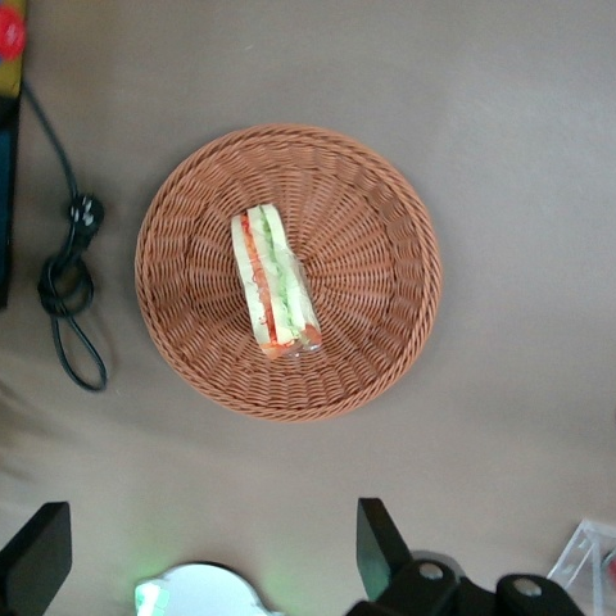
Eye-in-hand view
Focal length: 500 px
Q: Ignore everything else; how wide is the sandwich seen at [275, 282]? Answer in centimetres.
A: 5.4
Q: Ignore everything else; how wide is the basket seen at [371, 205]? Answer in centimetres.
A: 29.2
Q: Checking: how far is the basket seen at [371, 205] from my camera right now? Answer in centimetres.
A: 49.0
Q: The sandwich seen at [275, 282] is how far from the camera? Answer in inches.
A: 17.2
